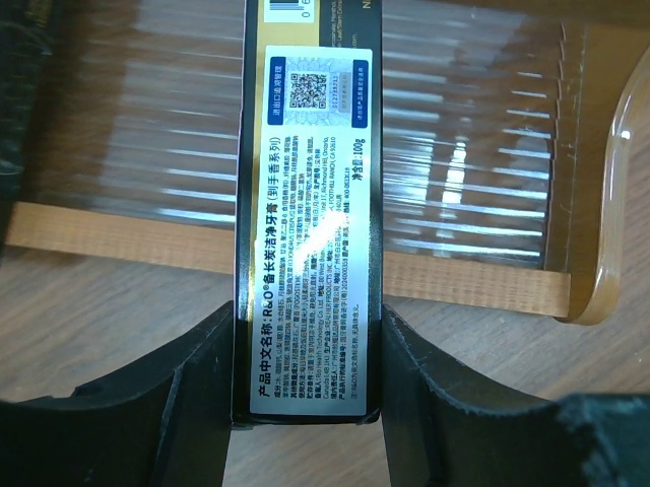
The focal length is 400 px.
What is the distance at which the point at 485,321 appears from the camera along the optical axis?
0.644 feet

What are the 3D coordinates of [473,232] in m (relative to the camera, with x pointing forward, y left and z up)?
(0.197, -0.071, 0.007)

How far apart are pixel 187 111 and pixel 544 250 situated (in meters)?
0.194

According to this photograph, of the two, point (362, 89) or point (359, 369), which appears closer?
point (359, 369)

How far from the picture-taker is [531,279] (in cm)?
17.3

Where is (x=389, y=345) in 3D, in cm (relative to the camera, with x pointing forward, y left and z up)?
(10.6, -1.5, -2.6)

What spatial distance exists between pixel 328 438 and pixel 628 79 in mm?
201

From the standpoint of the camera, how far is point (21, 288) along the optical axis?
0.647 ft

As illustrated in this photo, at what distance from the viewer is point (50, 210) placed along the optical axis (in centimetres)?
17.7

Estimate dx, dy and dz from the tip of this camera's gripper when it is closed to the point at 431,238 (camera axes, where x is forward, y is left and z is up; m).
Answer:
(0.049, -0.058, 0.028)

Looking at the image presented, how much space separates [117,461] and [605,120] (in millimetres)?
198

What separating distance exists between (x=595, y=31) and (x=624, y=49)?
0.026m

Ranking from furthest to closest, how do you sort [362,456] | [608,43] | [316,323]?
1. [608,43]
2. [316,323]
3. [362,456]

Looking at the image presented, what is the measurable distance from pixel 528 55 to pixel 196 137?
0.178 meters

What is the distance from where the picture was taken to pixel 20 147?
17.5cm

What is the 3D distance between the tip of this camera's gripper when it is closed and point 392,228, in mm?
71

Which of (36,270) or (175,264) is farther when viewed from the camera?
(36,270)

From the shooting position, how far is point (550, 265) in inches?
7.44

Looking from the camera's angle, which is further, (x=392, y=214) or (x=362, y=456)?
(x=392, y=214)

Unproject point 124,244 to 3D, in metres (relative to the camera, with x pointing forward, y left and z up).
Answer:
(0.175, 0.092, 0.001)

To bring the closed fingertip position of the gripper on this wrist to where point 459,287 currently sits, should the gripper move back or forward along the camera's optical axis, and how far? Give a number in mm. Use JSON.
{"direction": "forward", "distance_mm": 25}

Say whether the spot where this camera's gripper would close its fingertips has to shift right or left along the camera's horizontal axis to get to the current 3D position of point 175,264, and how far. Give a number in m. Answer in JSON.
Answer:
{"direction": "left", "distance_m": 0.061}

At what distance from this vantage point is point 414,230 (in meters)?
0.198

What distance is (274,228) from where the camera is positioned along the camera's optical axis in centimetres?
12.5

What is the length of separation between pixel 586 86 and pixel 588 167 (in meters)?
0.040

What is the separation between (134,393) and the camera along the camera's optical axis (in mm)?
67

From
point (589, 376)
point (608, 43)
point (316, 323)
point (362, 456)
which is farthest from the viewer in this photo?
point (589, 376)
